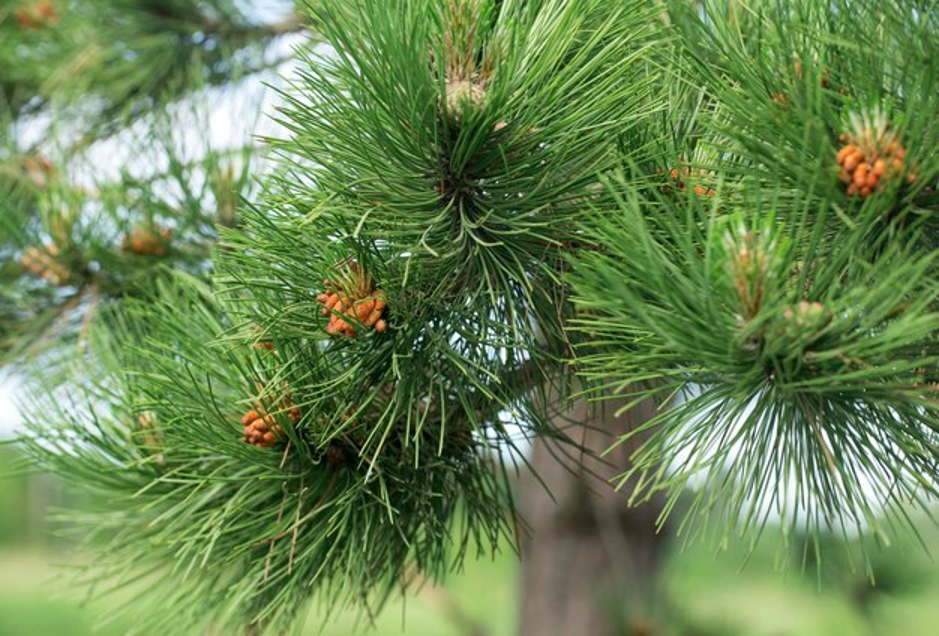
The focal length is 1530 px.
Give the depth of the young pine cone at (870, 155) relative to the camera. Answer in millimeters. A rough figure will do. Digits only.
1052
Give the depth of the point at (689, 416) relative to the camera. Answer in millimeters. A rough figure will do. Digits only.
1145
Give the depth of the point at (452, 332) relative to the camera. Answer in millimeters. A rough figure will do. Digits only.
1262
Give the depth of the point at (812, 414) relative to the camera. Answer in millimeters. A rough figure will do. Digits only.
1121
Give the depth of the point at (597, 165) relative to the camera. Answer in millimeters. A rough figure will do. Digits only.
1212
